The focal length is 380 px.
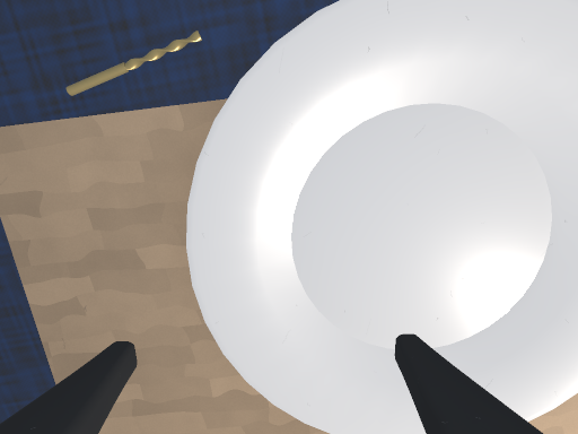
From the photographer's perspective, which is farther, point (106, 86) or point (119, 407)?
point (119, 407)

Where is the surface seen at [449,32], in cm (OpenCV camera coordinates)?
(6.6, -7.6, 15.8)

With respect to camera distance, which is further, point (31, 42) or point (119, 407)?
point (119, 407)

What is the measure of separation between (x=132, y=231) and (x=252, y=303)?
0.236 feet

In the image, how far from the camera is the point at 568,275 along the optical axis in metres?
0.19

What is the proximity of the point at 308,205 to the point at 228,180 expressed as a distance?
1.64 inches

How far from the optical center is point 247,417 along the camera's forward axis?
22.9cm

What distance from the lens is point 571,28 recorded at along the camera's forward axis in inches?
6.04

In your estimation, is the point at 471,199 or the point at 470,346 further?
the point at 470,346

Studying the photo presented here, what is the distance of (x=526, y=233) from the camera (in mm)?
192

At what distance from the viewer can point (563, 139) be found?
0.18 m

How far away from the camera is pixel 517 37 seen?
0.16m

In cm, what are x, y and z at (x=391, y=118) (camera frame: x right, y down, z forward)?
(4.7, -4.6, 17.8)

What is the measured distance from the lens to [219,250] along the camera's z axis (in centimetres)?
18.2

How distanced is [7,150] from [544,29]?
9.70 inches

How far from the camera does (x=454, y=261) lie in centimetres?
19.7
